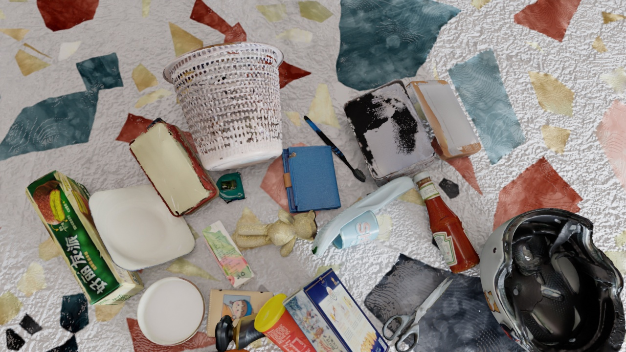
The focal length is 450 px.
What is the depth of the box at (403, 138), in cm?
90.6
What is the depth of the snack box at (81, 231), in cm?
78.6
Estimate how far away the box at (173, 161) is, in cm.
83.1
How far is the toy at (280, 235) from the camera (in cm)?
84.2
